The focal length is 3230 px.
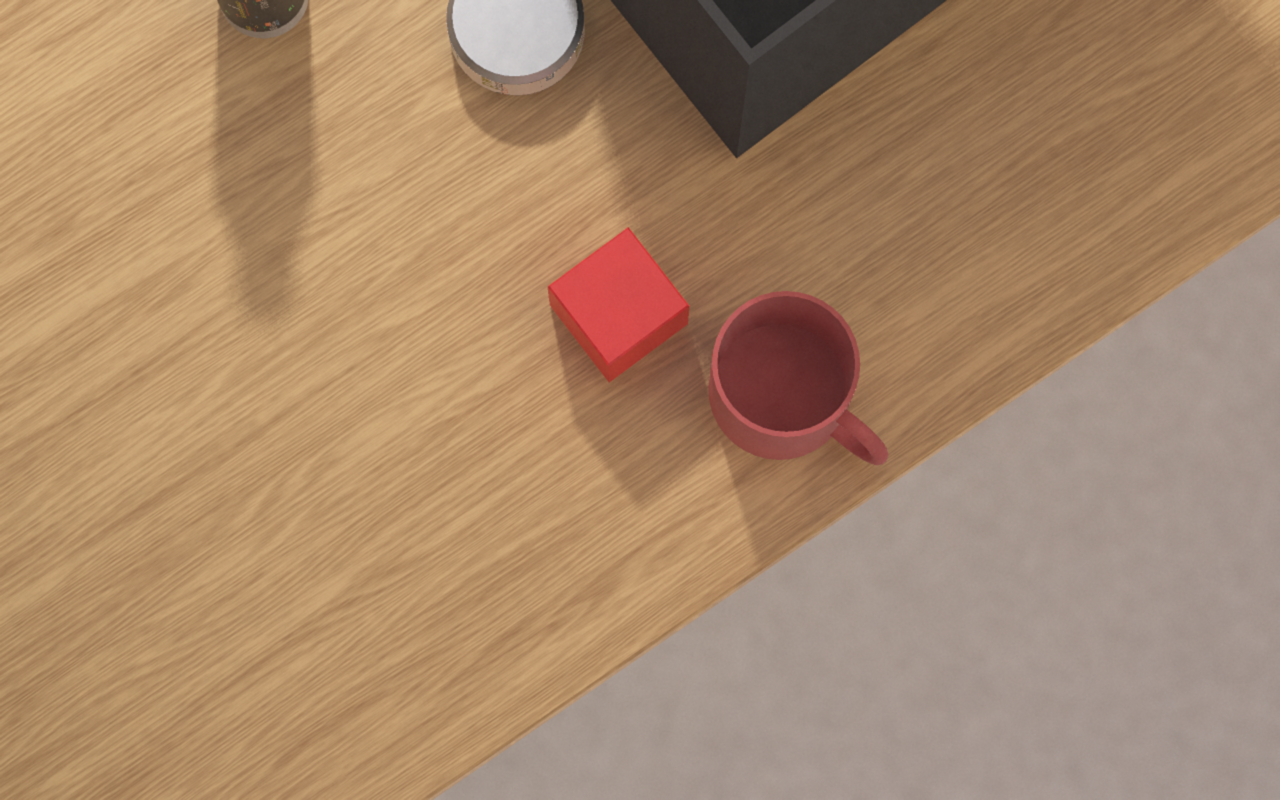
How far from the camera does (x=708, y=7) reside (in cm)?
179.9

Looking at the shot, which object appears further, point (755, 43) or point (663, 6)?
point (755, 43)

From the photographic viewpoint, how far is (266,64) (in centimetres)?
201.9

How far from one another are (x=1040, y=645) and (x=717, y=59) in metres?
1.166

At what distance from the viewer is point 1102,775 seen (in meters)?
2.883

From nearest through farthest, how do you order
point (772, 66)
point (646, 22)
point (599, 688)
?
point (772, 66) → point (646, 22) → point (599, 688)

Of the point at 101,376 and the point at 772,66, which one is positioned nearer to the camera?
the point at 772,66

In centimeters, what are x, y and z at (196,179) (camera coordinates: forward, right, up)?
(200.7, -27.5, 13.7)

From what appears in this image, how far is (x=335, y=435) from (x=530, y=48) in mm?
266

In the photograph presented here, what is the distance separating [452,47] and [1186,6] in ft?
1.511

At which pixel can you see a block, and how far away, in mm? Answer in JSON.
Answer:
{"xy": [618, 304], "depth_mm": 1933}

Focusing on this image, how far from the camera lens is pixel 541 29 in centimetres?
198.7

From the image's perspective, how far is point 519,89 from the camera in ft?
6.557

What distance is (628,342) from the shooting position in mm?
1929

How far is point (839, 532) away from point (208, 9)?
106.5cm

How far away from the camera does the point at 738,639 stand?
2.902 metres

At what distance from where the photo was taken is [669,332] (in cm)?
197.1

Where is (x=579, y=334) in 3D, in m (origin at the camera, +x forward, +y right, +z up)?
(1.953, -0.037, 0.040)
